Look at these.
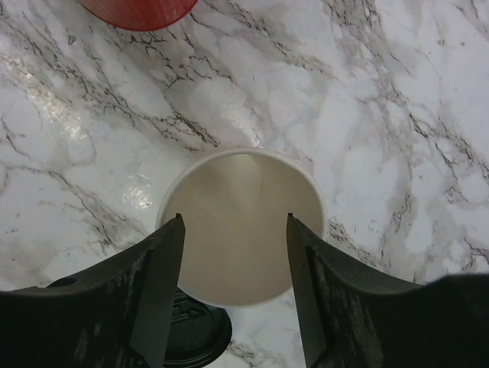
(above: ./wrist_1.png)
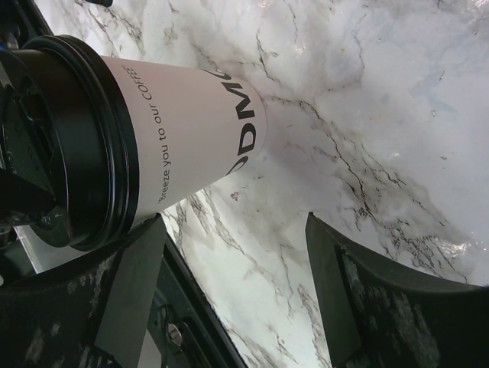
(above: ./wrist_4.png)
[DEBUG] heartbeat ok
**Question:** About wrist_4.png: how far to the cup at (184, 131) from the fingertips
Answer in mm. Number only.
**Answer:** 52

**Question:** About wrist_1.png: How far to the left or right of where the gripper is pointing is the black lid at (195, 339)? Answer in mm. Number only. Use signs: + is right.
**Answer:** -43

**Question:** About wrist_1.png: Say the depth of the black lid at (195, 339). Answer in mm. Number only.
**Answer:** 289

